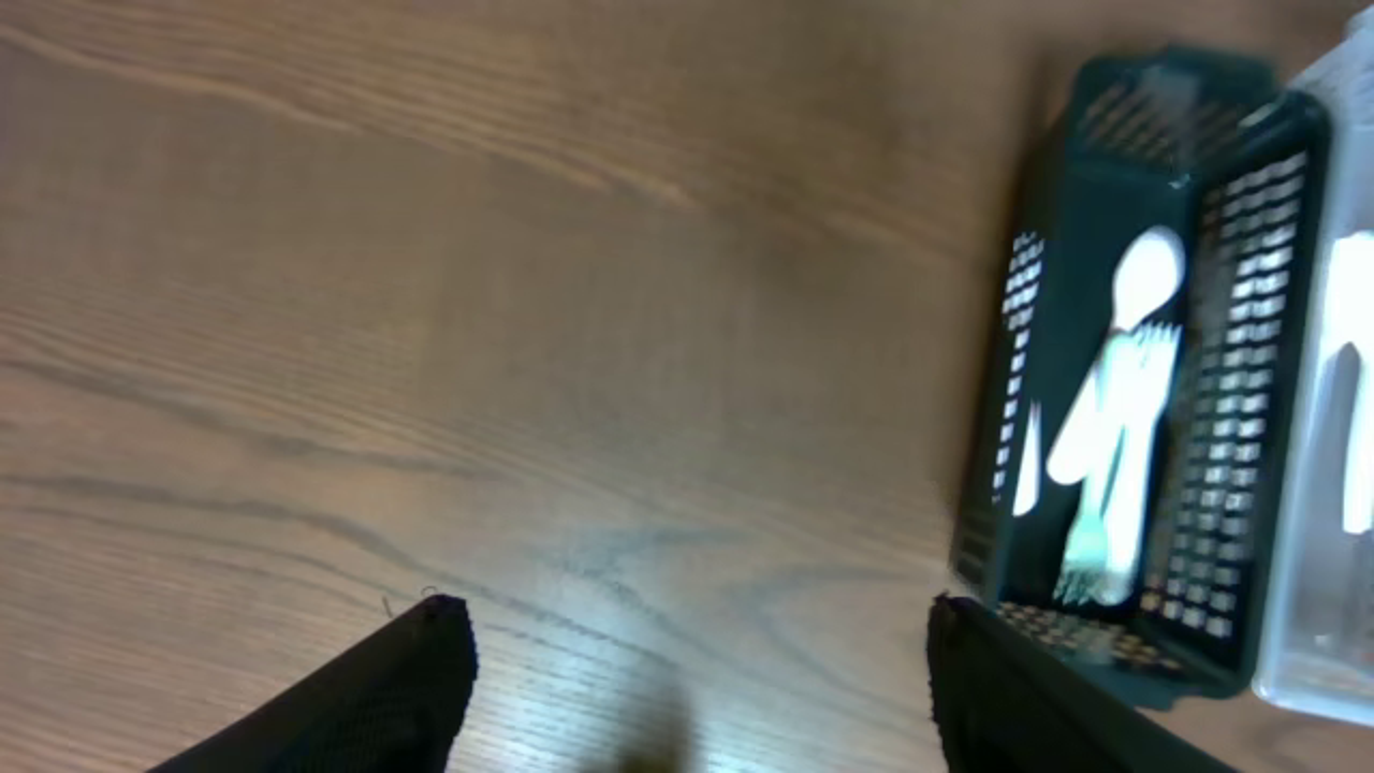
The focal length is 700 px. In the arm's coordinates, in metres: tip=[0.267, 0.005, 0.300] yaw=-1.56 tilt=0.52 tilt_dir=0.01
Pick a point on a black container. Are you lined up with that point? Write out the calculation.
Black container: pixel (1181, 149)
Going straight down, the gripper lands at: (686, 481)
Gap right in the picture ≈ 0.272 m
Gap up in the picture ≈ 0.187 m
Picture right, in the arm's axes = (cos(yaw), sin(yaw)) = (cos(-1.56), sin(-1.56)) = (0.011, -1.000)
Picture up, in the arm's axes = (-sin(yaw), cos(yaw)) = (1.000, 0.011)
Move = gap right × picture right + gap up × picture up = 0.272 × (0.011, -1.000) + 0.187 × (1.000, 0.011) = (0.190, -0.270) m
Target = tip + move = (0.267, 0.005) + (0.190, -0.270) = (0.457, -0.265) m
Length of the move = √(0.190² + (-0.270)²) = 0.330 m
Lined up (within 0.02 m)? 0.330 ≥ 0.02, so no
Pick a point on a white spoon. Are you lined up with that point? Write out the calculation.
White spoon: pixel (1147, 278)
Going straight down, the gripper lands at: (686, 481)
Gap right in the picture ≈ 0.265 m
Gap up in the picture ≈ 0.120 m
Picture right, in the arm's axes = (cos(yaw), sin(yaw)) = (cos(-1.56), sin(-1.56)) = (0.011, -1.000)
Picture up, in the arm's axes = (-sin(yaw), cos(yaw)) = (1.000, 0.011)
Move = gap right × picture right + gap up × picture up = 0.265 × (0.011, -1.000) + 0.120 × (1.000, 0.011) = (0.123, -0.264) m
Target = tip + move = (0.267, 0.005) + (0.123, -0.264) = (0.390, -0.259) m
Length of the move = √(0.123² + (-0.264)²) = 0.291 m
Lined up (within 0.02 m)? 0.291 ≥ 0.02, so no
